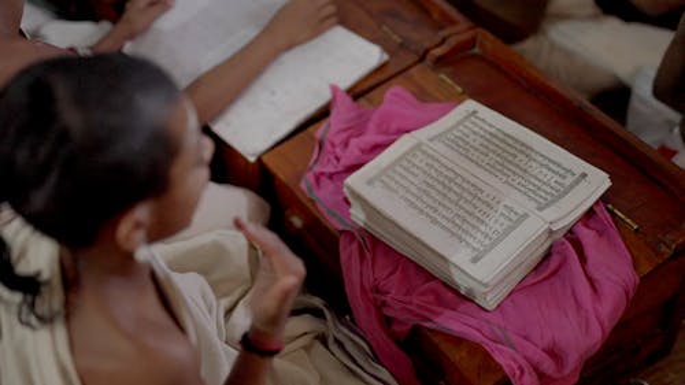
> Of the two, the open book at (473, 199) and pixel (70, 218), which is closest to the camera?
Pixel (70, 218)
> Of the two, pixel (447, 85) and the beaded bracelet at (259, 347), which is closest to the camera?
The beaded bracelet at (259, 347)
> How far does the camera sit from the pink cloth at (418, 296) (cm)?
159.4 centimeters
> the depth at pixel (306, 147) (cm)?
179.8 centimeters
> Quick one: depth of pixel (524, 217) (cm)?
159.2 centimeters
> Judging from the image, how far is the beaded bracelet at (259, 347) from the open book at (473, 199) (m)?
0.381 meters
